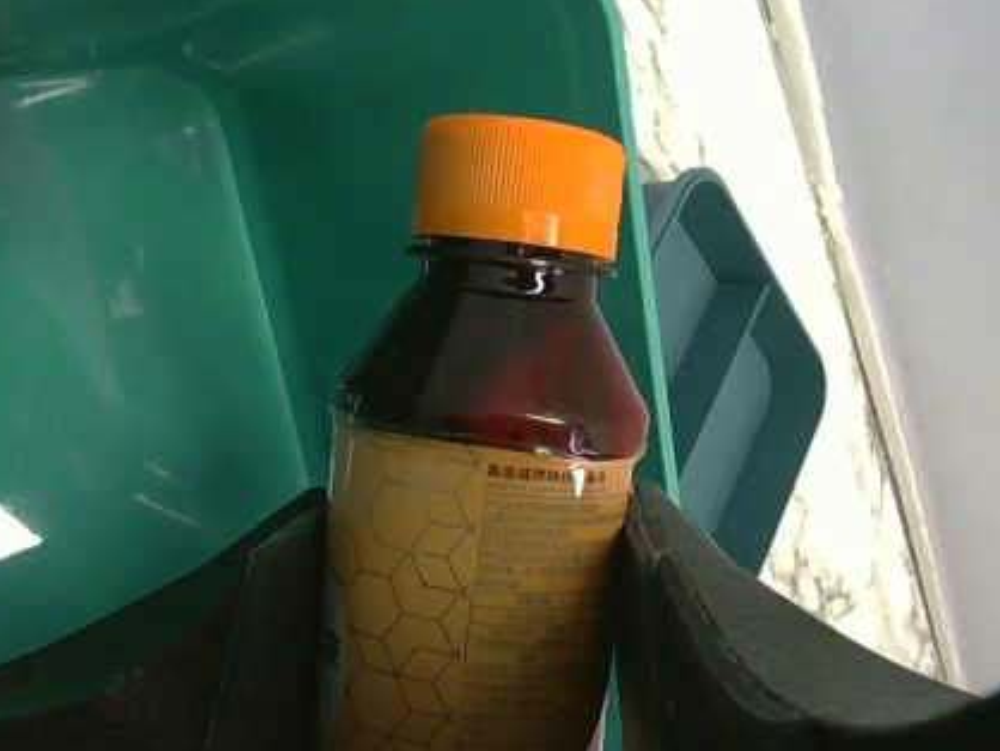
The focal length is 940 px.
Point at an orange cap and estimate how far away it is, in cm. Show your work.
Pixel: (503, 178)
Edges: (421, 170), (621, 195)
Span in pixels = sqrt((621 - 421)^2 + (195 - 170)^2) = 202 px
Real span: about 2.6 cm
Distance = focal length * real span / span in pixels = 940 * 2.6 / 202 = 12.1 cm
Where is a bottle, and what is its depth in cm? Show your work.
Pixel: (489, 412)
Edges: (330, 487), (620, 523)
Span in pixels = sqrt((620 - 330)^2 + (523 - 487)^2) = 292 px
Real span: about 3.8 cm
Distance = focal length * real span / span in pixels = 940 * 3.8 / 292 = 12.2 cm
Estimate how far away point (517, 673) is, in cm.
11.3
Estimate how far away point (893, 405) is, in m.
0.57
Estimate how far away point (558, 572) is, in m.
0.12
